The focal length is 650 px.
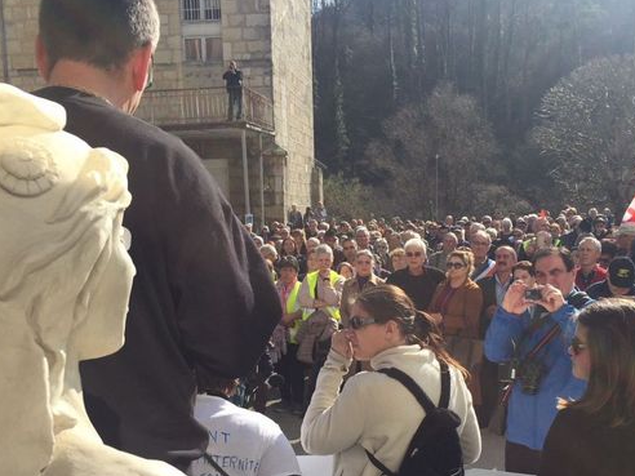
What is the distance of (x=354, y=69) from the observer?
151ft

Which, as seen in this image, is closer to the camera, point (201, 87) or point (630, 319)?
point (630, 319)

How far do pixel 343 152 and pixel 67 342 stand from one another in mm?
41147

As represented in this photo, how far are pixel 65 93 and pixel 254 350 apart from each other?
655 millimetres

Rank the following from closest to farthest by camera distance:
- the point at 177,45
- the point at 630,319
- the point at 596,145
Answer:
1. the point at 630,319
2. the point at 177,45
3. the point at 596,145

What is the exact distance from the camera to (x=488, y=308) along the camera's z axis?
587 cm

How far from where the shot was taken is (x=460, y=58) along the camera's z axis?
4761cm

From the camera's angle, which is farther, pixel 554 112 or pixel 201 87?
pixel 554 112

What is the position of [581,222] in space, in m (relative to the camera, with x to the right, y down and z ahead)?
(4.62, -0.27, 11.25)

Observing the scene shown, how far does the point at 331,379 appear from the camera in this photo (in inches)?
110

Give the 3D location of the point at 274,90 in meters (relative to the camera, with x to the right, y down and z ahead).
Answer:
(-1.25, -4.25, 18.79)

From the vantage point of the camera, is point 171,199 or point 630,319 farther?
point 630,319

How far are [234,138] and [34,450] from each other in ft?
56.5

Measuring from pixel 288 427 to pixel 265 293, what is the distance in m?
5.34

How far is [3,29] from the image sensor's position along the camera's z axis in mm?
17892

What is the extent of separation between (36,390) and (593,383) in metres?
2.09

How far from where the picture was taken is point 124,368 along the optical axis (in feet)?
4.16

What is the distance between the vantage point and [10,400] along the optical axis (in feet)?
3.14

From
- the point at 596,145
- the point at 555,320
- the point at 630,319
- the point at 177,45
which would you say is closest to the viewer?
the point at 630,319

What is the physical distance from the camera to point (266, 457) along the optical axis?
7.05 feet

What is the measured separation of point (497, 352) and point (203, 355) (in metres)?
2.68

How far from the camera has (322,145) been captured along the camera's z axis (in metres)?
42.4

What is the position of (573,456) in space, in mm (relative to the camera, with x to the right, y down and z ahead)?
(930, 792, 2342)
